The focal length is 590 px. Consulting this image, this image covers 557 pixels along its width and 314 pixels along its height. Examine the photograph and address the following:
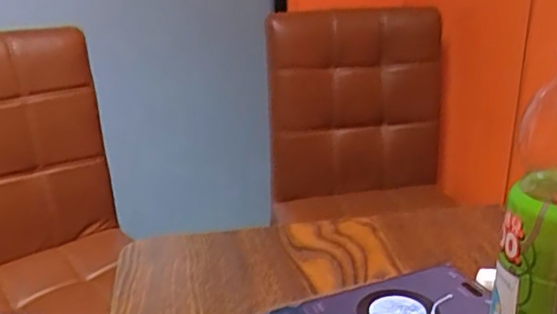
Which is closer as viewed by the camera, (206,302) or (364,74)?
(206,302)

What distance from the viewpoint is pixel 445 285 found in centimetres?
41.9

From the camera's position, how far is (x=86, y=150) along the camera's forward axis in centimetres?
114.5

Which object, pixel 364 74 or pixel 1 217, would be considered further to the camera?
pixel 364 74

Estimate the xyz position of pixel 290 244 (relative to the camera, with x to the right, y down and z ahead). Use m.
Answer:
(0.010, 0.076, 0.511)

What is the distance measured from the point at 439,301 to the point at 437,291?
1.2 cm

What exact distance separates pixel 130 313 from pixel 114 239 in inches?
32.73

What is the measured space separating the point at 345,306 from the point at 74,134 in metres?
0.862

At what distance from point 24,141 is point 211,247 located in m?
0.720

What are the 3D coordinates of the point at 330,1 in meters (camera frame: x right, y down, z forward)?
(0.137, -0.408, 1.592)

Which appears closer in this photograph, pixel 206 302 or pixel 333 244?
pixel 206 302

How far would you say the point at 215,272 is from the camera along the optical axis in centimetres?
46.9

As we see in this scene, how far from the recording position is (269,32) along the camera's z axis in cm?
138.9

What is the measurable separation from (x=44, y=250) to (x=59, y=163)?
0.181 m

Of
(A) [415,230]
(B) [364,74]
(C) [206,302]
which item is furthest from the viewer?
(B) [364,74]

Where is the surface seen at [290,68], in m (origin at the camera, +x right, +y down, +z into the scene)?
(0.026, -0.194, 1.320)

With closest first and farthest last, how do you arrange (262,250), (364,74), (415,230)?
(262,250) < (415,230) < (364,74)

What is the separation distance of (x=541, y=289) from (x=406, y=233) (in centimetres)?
25.5

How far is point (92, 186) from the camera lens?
3.807 feet

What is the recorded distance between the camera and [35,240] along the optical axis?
1151 millimetres

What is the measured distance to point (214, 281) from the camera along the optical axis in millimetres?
456

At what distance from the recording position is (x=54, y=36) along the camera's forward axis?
1095mm

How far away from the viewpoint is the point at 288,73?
133.4 cm
